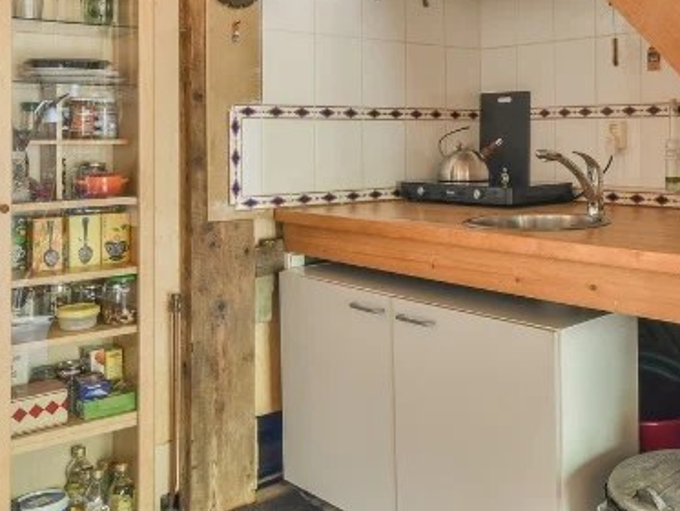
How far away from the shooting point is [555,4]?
2.87 metres

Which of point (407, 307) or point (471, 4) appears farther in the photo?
point (471, 4)

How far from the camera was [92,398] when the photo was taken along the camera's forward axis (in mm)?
2633

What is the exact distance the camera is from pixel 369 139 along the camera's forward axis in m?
3.17

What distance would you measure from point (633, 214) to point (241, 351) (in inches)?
53.8

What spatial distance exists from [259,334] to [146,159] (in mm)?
816

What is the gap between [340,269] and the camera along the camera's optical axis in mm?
2916

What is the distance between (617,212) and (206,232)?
133 cm

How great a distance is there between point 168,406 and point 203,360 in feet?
0.60

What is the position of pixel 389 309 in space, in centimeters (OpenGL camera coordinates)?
(16, -15, -248)

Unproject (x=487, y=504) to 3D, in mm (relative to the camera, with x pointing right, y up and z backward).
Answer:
(396, -638, -2211)

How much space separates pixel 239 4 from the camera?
281 cm

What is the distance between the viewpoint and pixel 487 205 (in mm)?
2733

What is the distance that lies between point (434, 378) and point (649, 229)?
2.34ft

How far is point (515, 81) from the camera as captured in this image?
309 centimetres

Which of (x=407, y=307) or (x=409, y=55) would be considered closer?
(x=407, y=307)

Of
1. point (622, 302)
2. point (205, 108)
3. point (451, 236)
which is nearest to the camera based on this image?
point (622, 302)

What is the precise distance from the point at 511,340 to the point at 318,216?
92 centimetres

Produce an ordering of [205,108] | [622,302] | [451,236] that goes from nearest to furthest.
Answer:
[622,302], [451,236], [205,108]

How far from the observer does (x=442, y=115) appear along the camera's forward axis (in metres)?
3.29

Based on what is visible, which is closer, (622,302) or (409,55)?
(622,302)

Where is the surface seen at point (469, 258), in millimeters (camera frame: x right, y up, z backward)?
(354, -4, -2231)

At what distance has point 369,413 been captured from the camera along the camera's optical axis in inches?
103
